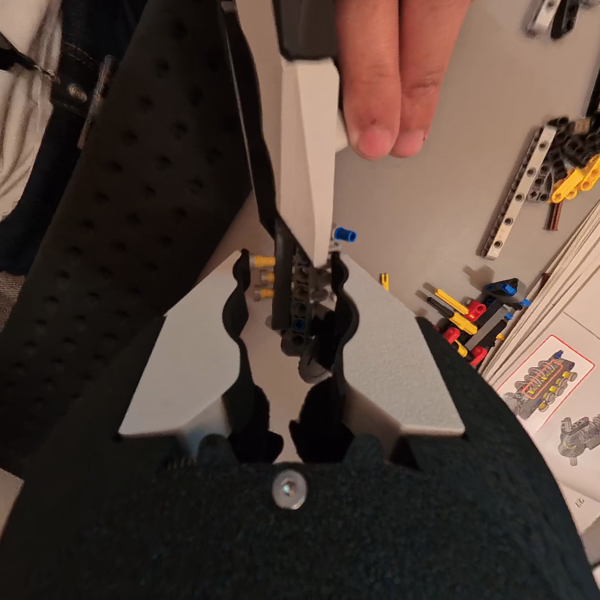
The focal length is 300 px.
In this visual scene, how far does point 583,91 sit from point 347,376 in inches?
9.74

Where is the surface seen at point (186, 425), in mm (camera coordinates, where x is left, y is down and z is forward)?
(24, 26, 64)

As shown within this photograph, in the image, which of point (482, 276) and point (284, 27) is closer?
point (284, 27)

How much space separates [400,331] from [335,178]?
14.5 cm

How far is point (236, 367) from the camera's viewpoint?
0.077 metres

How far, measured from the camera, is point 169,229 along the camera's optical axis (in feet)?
0.629

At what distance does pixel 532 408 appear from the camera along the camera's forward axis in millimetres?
247

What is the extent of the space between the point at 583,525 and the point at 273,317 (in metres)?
0.381

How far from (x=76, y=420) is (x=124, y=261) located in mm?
161

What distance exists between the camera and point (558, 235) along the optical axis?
0.211m

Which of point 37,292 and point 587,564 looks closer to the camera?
point 587,564

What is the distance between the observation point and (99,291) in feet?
0.676

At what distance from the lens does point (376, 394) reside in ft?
0.232

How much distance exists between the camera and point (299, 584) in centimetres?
4.2

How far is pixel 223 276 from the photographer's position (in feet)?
0.366

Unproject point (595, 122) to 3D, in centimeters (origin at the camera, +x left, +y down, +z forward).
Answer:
(-18.7, -11.3, 18.4)

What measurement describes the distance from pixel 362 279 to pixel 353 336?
28 millimetres

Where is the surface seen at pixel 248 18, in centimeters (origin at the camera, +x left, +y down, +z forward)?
(1.5, -8.2, 8.1)

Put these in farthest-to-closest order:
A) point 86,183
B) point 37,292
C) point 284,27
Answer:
1. point 37,292
2. point 86,183
3. point 284,27

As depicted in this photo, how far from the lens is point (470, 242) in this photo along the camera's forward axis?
0.214 metres

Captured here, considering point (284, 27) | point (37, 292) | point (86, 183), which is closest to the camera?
point (284, 27)

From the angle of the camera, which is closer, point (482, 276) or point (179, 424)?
point (179, 424)

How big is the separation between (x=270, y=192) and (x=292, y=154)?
0.135 ft
